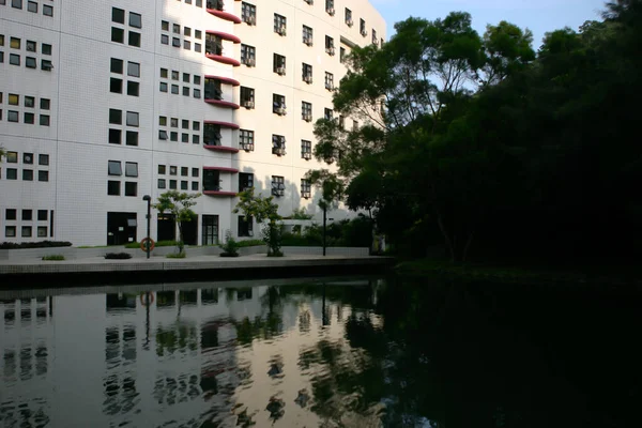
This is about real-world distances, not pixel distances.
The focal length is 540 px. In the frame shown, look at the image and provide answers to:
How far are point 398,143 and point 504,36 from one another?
7.16m

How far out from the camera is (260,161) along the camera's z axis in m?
41.1

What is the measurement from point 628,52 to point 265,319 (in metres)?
13.5

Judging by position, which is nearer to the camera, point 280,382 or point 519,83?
point 280,382

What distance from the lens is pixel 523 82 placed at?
2384cm

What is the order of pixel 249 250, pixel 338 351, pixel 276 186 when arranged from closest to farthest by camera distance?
1. pixel 338 351
2. pixel 249 250
3. pixel 276 186

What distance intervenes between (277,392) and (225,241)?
105 feet

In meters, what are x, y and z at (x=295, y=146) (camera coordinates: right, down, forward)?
(-2.03, -5.49, 43.94)

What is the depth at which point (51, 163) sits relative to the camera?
3077cm

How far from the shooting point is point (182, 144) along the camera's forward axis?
36.3 meters

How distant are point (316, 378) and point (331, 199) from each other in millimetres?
24087

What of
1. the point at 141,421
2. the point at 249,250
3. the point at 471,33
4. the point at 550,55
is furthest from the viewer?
the point at 249,250

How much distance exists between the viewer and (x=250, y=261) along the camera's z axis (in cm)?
2369

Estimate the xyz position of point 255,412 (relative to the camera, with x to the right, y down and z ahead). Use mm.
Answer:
(-733, 2210, 6055)

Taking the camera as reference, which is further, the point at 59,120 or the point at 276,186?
the point at 276,186

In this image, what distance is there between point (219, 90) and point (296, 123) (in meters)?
7.77

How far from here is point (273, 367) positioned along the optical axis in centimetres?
805

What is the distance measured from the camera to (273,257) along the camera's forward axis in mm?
27672

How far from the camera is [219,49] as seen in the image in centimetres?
3831

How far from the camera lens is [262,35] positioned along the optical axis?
41062mm

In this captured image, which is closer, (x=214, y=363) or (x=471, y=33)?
(x=214, y=363)

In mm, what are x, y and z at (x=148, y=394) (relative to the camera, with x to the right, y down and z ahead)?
(-2111, 2203, 6645)

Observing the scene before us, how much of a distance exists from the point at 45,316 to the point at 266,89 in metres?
31.4
